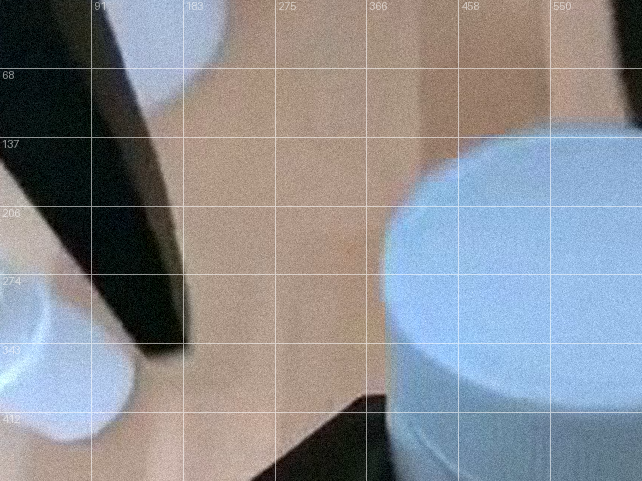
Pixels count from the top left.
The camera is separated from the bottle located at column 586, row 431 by 7.0 centimetres.
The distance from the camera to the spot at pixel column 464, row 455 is 7.8 centimetres.
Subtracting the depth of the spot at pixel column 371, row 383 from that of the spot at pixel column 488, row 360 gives -23.0 centimetres.
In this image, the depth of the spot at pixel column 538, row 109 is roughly 32.9 centimetres.
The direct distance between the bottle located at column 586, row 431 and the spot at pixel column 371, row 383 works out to 23.6 centimetres.
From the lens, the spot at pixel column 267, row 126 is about 36.8 centimetres away.
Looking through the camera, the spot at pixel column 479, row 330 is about 7.5 centimetres away.
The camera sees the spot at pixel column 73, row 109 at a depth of 8.5 centimetres.
